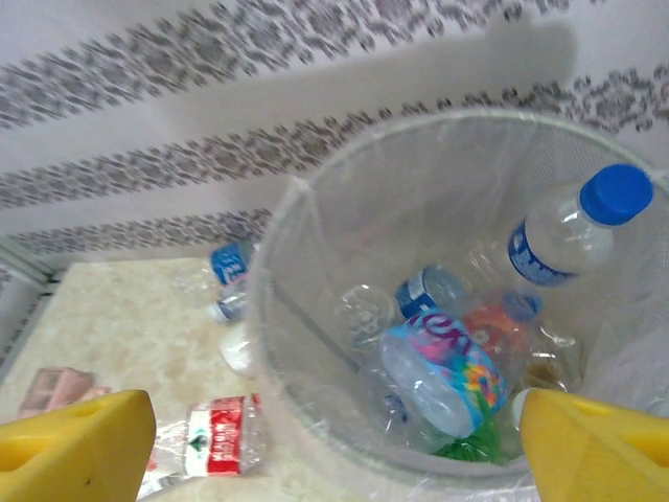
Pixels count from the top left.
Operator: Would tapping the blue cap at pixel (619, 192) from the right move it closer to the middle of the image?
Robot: yes
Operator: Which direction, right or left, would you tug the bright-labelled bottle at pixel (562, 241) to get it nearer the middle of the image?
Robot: left
